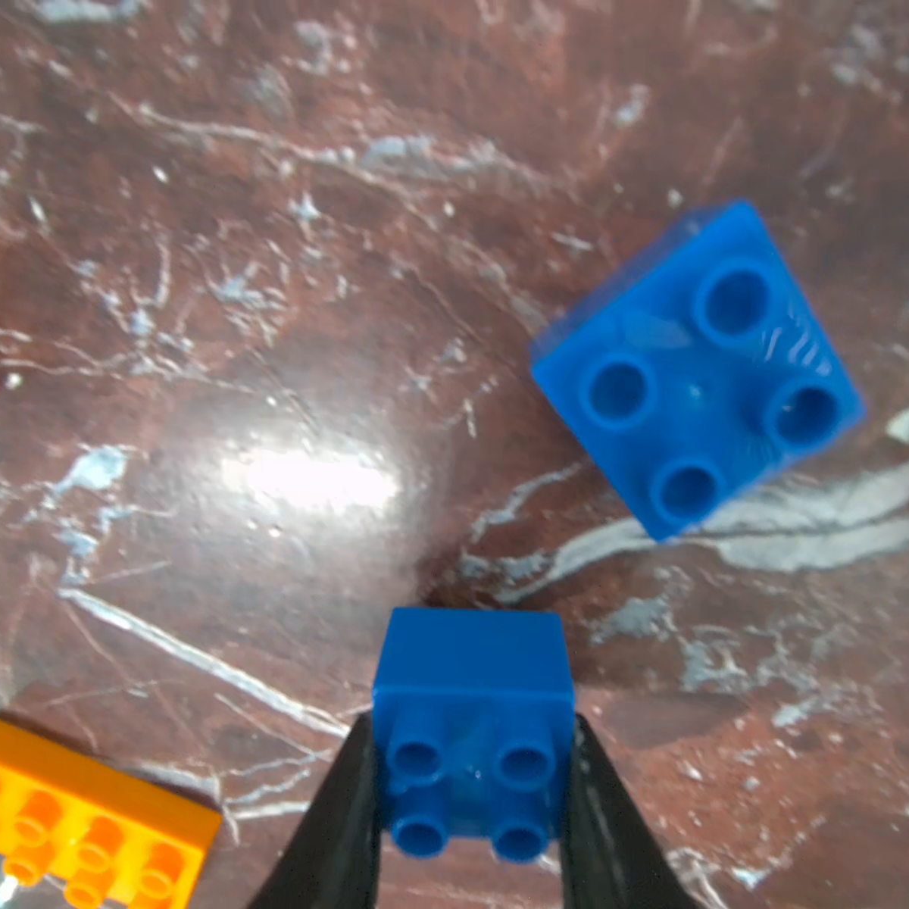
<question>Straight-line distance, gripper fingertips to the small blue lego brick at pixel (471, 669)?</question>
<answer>approximately 2.0 cm</answer>
